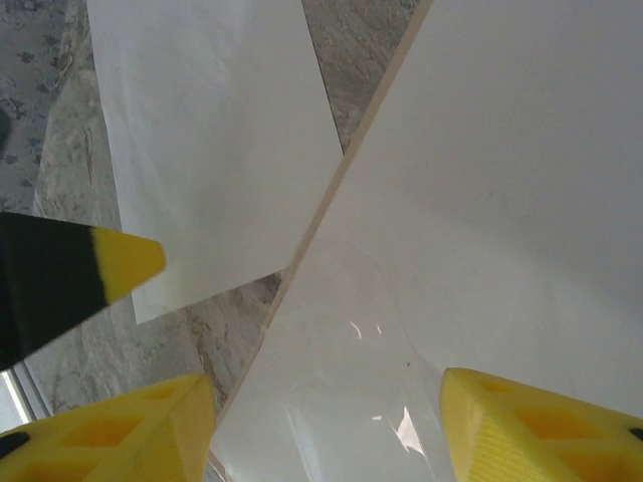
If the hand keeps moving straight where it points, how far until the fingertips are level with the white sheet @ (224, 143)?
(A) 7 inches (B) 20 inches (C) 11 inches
(A) 7 inches
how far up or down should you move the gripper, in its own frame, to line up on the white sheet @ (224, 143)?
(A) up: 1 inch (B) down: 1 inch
(A) up: 1 inch
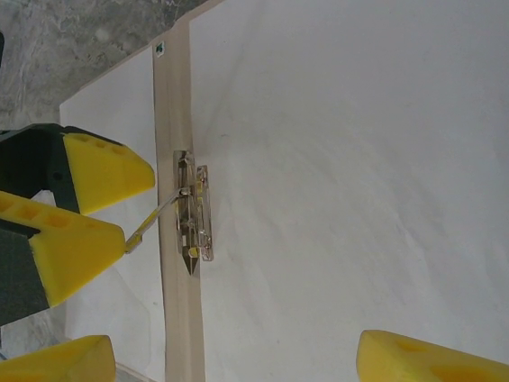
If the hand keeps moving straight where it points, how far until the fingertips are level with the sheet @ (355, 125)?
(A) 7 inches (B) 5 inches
(B) 5 inches
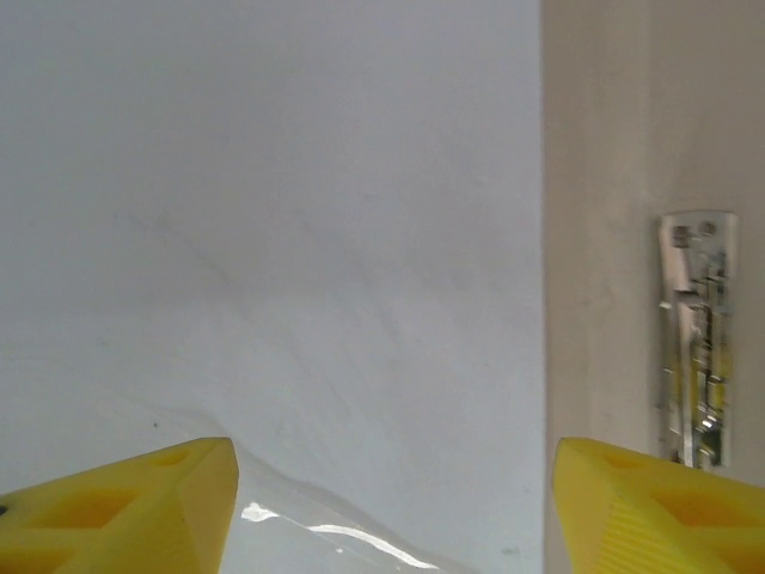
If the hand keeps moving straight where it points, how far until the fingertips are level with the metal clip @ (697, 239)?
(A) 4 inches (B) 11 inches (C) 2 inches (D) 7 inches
(A) 4 inches
